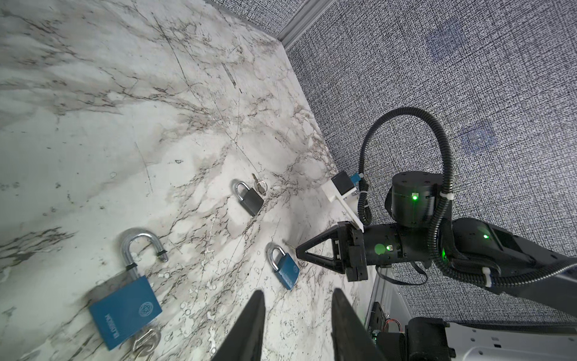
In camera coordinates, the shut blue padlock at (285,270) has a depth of 30.2 cm.
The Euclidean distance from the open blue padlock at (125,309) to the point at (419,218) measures 31.9 cm.
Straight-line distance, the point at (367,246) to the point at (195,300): 22.7 cm.
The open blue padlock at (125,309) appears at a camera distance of 15.8 cm.
